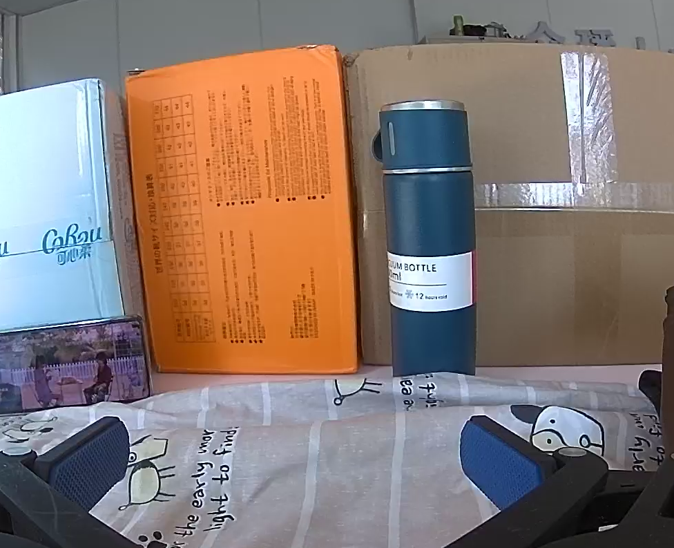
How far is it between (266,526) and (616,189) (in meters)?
0.371

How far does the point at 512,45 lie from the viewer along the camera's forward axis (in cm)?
38.4

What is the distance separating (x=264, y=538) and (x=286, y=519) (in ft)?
0.054

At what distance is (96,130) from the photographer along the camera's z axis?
38.0 centimetres

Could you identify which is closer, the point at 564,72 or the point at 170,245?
the point at 564,72

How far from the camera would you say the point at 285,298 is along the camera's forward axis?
44.6 cm

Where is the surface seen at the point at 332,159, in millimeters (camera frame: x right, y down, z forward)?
(-3, -94, 418)

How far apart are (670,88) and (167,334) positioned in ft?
1.691

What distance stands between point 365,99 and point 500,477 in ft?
1.184

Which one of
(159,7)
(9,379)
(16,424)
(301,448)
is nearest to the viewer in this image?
(301,448)

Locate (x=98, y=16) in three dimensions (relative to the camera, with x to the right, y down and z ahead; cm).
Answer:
(-191.4, -216.0, 355.4)

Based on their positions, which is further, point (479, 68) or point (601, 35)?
point (601, 35)

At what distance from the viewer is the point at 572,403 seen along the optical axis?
0.321 metres

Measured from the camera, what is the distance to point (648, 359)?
1.342ft

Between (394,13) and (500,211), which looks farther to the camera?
(394,13)

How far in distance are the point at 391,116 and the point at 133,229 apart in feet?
0.834

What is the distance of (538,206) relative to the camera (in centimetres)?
40.4

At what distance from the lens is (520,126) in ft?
1.294

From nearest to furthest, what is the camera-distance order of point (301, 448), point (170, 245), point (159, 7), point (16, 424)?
point (301, 448)
point (16, 424)
point (170, 245)
point (159, 7)

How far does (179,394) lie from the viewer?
371mm

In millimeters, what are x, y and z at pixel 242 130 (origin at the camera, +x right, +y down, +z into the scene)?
(-78, -122, 423)

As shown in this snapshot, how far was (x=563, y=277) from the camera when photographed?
41.3 centimetres

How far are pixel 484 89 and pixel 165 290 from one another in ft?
1.090
